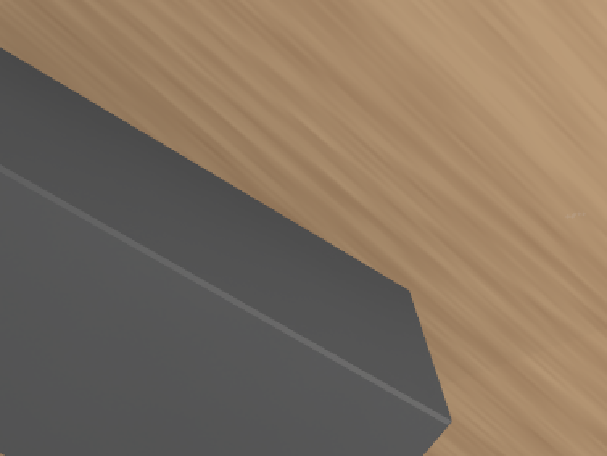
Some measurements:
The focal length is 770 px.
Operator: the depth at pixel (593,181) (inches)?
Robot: 7
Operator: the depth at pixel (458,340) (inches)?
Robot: 8
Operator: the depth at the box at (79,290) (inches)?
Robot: 5
